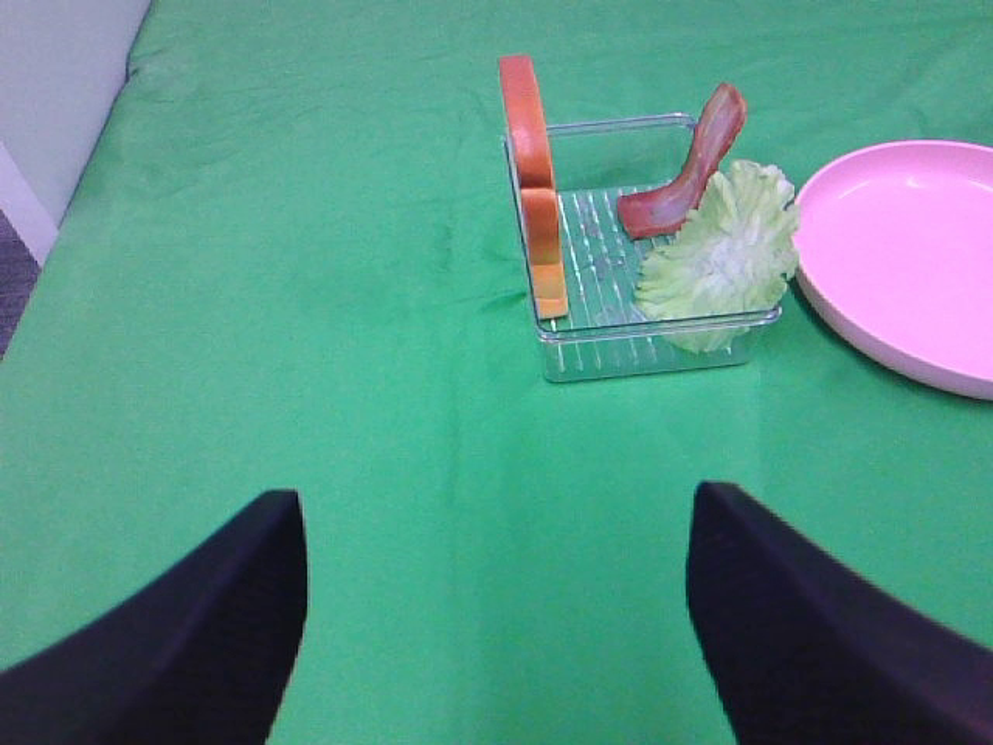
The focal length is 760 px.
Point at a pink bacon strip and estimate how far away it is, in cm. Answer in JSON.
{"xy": [649, 213], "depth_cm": 53.1}
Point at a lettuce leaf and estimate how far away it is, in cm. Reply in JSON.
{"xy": [730, 263], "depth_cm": 45.1}
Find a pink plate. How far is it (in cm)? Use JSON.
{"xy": [894, 236], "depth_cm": 49.9}
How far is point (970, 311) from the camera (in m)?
0.456
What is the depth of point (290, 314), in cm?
48.6
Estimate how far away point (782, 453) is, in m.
0.406
